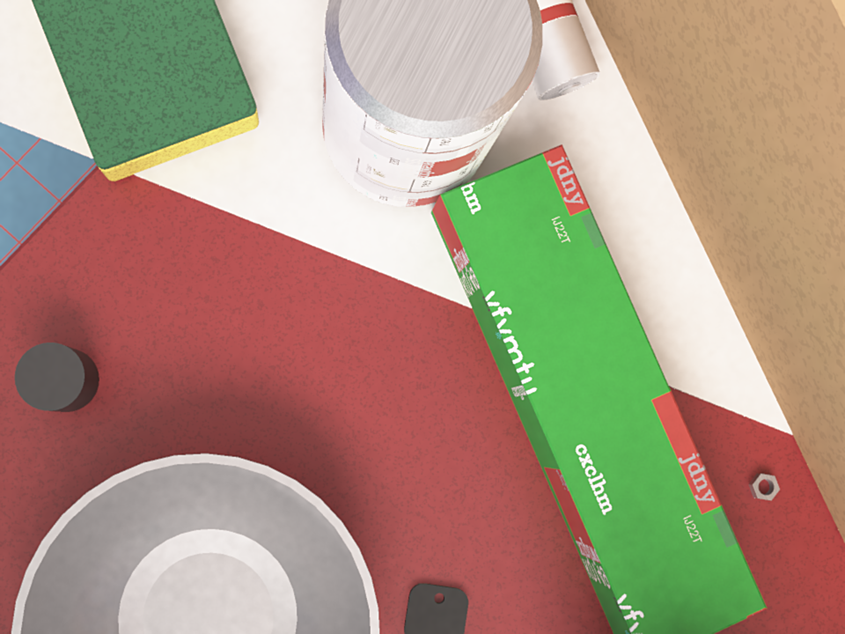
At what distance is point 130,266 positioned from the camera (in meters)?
0.474

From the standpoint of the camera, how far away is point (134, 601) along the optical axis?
458 millimetres

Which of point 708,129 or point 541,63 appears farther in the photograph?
point 541,63

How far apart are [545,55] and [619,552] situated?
0.188 metres

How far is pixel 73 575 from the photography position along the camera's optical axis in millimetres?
439

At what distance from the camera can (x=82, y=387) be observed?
438 millimetres

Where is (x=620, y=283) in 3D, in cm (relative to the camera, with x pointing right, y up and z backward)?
(7.2, 1.2, -44.9)

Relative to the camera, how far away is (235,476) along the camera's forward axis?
439mm

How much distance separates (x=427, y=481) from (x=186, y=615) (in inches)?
4.08

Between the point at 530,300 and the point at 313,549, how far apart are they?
0.396 ft

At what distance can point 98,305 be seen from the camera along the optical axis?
0.471 meters

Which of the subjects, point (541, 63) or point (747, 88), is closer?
point (747, 88)

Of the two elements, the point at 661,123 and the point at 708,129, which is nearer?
the point at 708,129

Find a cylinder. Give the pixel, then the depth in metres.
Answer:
[56, 378], 0.437 metres

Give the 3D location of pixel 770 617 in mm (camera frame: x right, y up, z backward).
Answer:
(137, -118, -483)

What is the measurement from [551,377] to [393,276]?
79mm

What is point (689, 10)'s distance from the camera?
0.410 metres

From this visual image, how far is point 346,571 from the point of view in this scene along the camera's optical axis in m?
0.439

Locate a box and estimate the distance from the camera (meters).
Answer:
(595,401), 0.444 meters
